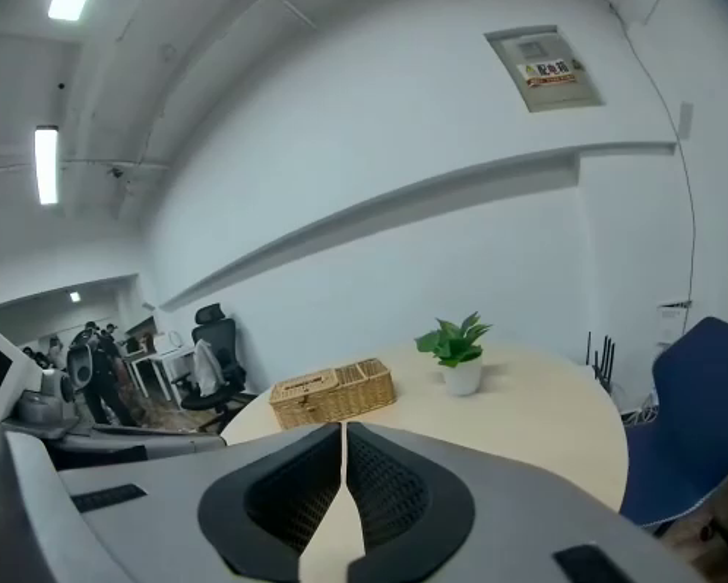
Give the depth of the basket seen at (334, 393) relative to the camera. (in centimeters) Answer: 48.6 cm.
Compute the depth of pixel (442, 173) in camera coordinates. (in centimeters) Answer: 103.1 cm.
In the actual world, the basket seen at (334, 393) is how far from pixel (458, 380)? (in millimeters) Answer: 296 mm.
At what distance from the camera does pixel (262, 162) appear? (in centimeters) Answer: 148.3 cm.
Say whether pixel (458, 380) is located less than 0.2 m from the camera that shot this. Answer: Nope.
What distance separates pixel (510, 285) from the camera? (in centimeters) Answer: 108.8 cm.
